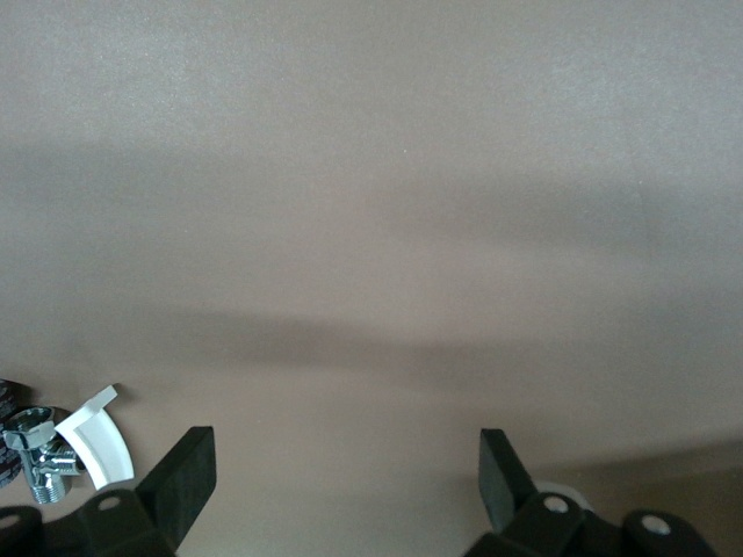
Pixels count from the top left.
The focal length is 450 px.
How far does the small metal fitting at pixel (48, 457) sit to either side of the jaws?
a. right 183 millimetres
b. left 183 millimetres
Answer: b
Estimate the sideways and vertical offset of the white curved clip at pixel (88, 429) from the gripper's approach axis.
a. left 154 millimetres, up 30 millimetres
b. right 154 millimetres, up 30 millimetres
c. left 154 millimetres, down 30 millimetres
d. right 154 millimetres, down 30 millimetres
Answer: c
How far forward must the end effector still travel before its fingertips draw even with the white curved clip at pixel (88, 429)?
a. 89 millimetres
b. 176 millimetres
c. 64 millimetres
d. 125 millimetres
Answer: a
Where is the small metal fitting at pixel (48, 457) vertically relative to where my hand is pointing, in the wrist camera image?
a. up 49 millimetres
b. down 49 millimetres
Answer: b
